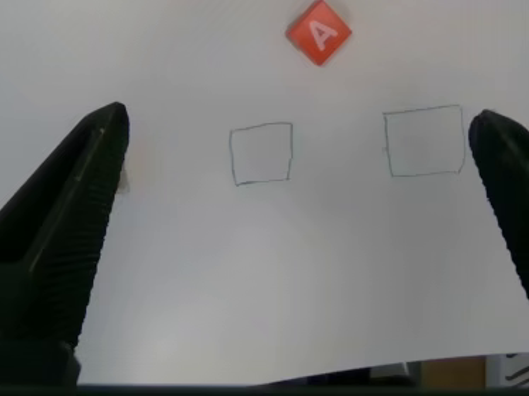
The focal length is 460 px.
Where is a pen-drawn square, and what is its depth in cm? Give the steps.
Position in the image: (425, 132)
Endpoints: (422, 110), (429, 174)
Apparent size = √((429 - 422)² + (174 - 110)²) = 64 px
Physical size ≈ 4.8 cm
Distance = focal length × physical size / apparent size = 460 × 4.8 / 64 = 34.5 cm
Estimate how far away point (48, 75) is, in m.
0.29
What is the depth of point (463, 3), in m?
0.30
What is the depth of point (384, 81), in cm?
31.1
